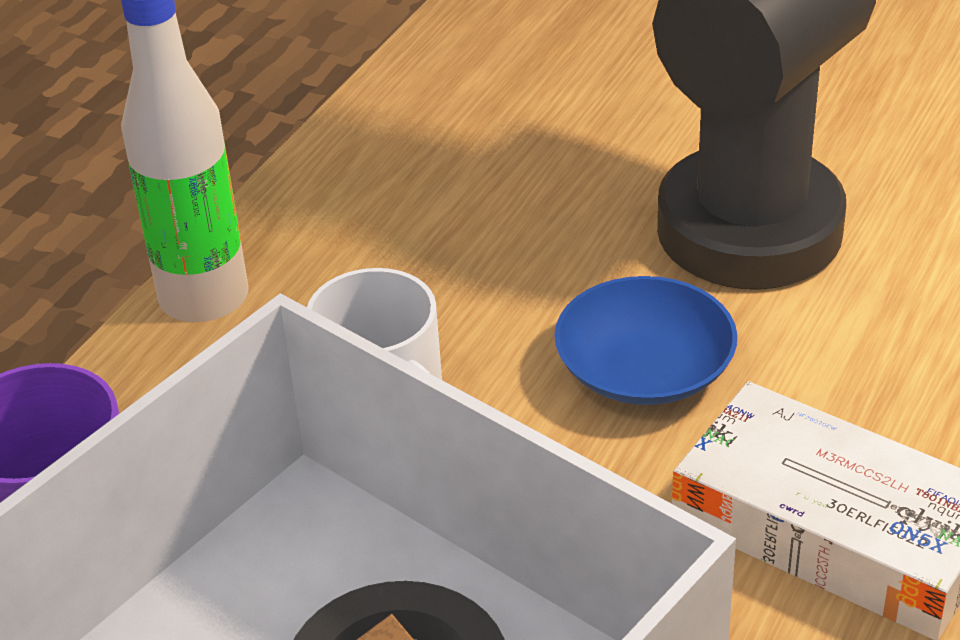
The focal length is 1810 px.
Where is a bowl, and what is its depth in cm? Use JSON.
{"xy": [645, 339], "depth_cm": 113.3}
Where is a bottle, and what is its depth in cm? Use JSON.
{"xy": [180, 172], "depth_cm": 109.2}
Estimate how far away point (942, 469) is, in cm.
98.8
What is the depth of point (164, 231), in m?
1.123
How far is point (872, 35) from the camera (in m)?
1.389
